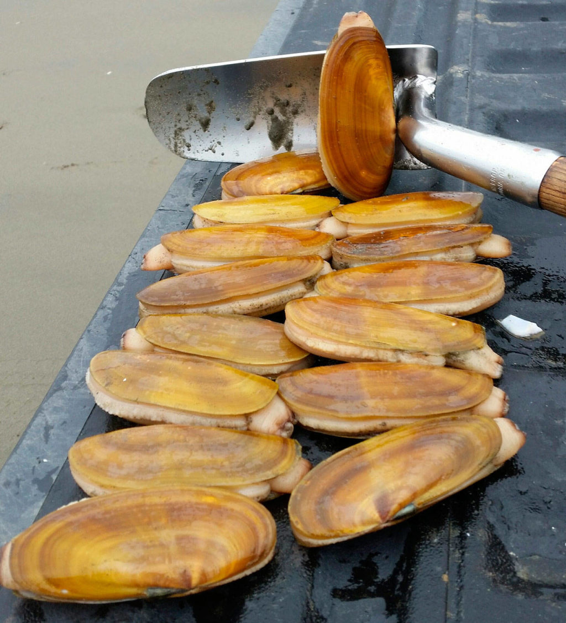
1. From the camera, how far is the white shell fragment, in centimeters? Use a full sentence.
From the viewpoint of this photo, the white shell fragment is 59.2 centimeters away.
2. What is the real-world size of the razor clam at (188,460) at its longest, in centimeters? Use a full sentence.
The maximum extent of the razor clam at (188,460) is roughly 12.9 centimeters.
3. ok so the shovel blade and the razor clam at (188,460), which one is further away from the camera in this shot
Use a full sentence.
Given the shovel blade and the razor clam at (188,460), the farther one from the lens is the shovel blade.
4. Along whichever side is longest, how long is the white shell fragment, in centimeters? Use a full sentence.
The length of the white shell fragment is about 3.1 centimeters.
